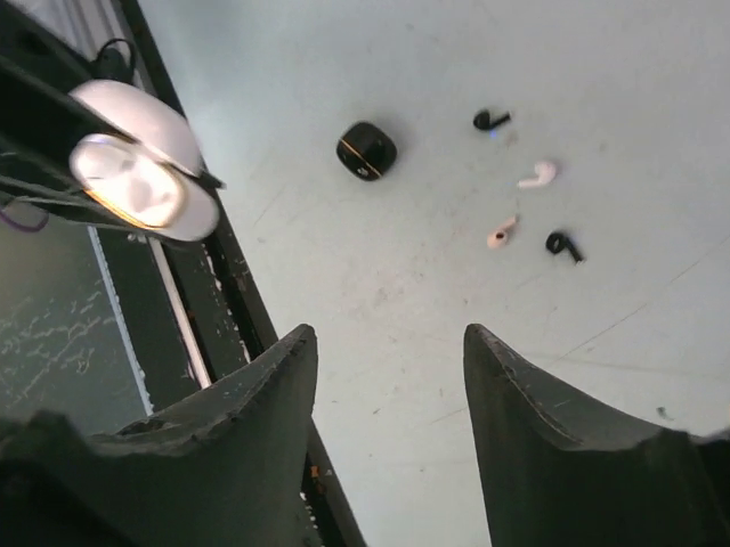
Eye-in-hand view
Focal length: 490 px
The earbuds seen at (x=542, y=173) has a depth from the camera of 38.7 centimetres.
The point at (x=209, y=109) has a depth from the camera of 53.2 centimetres.
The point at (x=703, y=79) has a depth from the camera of 35.5 centimetres.
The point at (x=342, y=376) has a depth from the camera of 42.8 centimetres.
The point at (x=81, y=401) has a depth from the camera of 53.0 centimetres.
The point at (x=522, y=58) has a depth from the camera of 41.0 centimetres.
